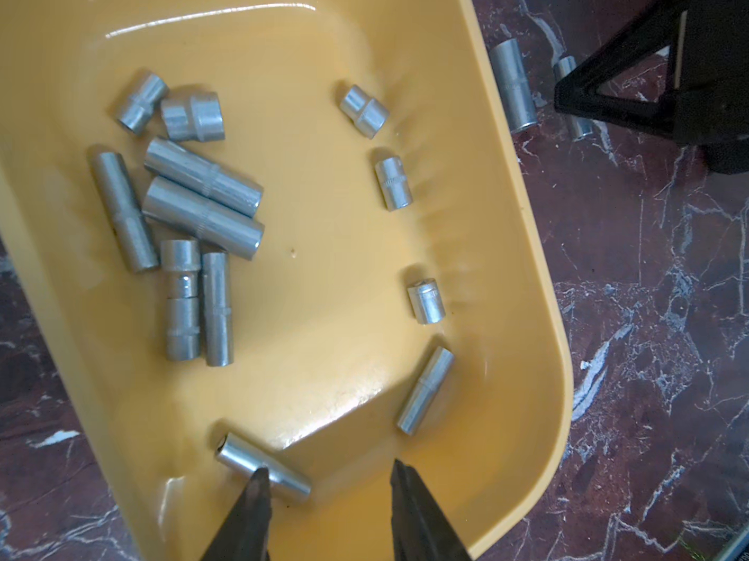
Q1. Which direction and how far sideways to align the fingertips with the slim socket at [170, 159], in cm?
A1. left: 6.6 cm

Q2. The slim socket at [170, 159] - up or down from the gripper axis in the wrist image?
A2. up

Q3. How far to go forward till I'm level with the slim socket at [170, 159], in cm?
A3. 8.8 cm

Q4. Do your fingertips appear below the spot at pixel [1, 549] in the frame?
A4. no

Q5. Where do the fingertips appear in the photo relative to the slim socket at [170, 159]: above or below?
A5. below

